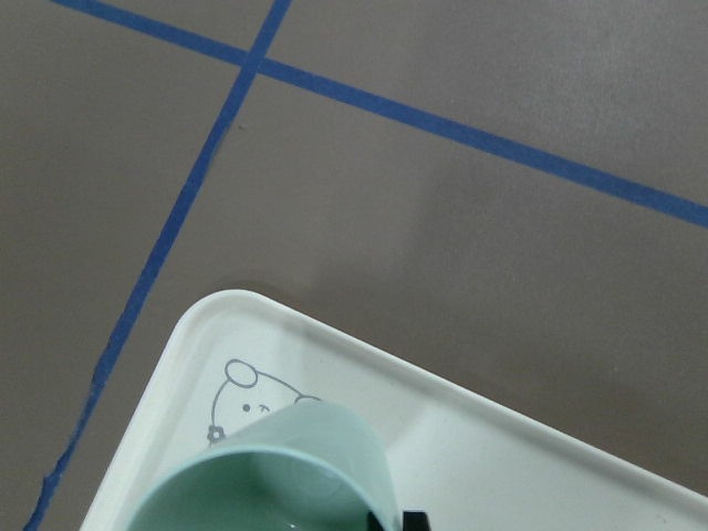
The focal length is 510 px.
Say how far pixel <573, 363> is from pixel <157, 474>.
[A] 21.5 centimetres
[B] 46.8 centimetres
[C] 101.5 centimetres
[A] 21.5 centimetres
How far is pixel <157, 474> from where the picture was taken?
[A] 37.2 centimetres
[B] 52.9 centimetres
[C] 75.0 centimetres
[D] 26.2 centimetres
[D] 26.2 centimetres
Quick one: depth of pixel <551, 79>?
[A] 15.7 centimetres
[B] 26.4 centimetres
[C] 44.4 centimetres
[D] 9.3 centimetres
[B] 26.4 centimetres
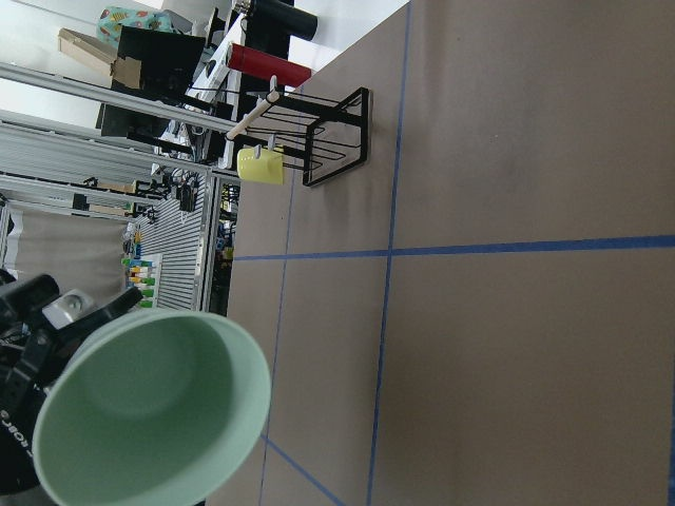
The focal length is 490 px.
Say how far pixel <342, 490> is from pixel <574, 363>.
[A] 104.9 centimetres
[B] 47.7 centimetres
[B] 47.7 centimetres
How far is pixel <357, 462> from where the picture was taken?
[A] 35.6 centimetres
[B] 74.7 centimetres
[C] 156.4 centimetres
[D] 17.0 centimetres
[B] 74.7 centimetres
Quick one: depth of pixel <574, 363>?
[A] 21.6 centimetres
[B] 93.4 centimetres
[C] 44.9 centimetres
[C] 44.9 centimetres
